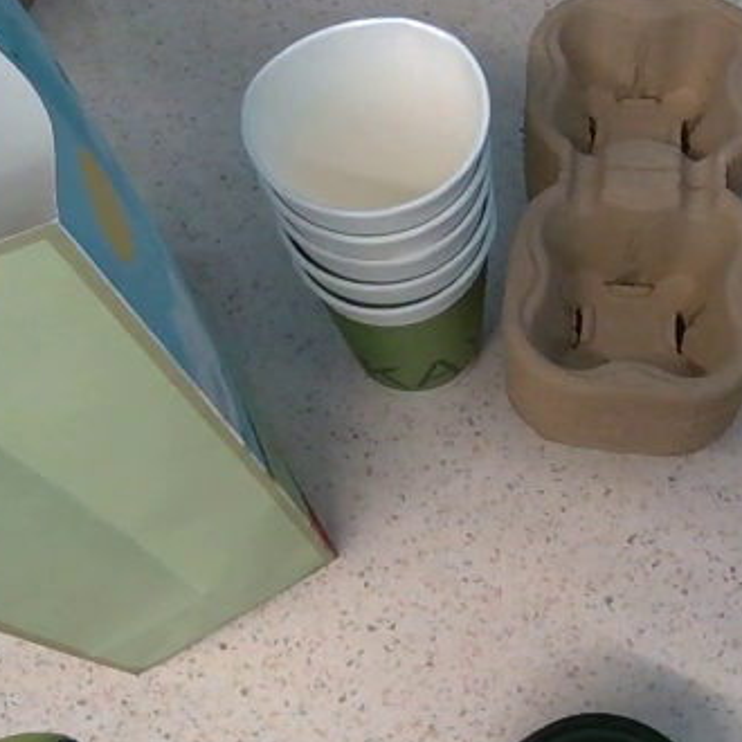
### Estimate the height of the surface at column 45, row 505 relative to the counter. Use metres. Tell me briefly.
It's 0.173 m up.

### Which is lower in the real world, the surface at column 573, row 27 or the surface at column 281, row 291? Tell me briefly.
The surface at column 281, row 291 is lower.

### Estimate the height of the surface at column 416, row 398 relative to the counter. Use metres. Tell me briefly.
Its height is 0.000 m.

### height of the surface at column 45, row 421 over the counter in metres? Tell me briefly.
It's 0.209 m up.

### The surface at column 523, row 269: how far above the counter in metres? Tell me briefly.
It's 0.100 m up.

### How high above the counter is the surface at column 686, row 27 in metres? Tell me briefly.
It's 0.093 m up.

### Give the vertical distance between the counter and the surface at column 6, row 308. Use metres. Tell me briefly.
It's 0.251 m up.

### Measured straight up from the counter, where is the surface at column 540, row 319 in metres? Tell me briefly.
Its height is 0.091 m.

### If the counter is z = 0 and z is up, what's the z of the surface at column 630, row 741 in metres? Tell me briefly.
Its height is 0.053 m.

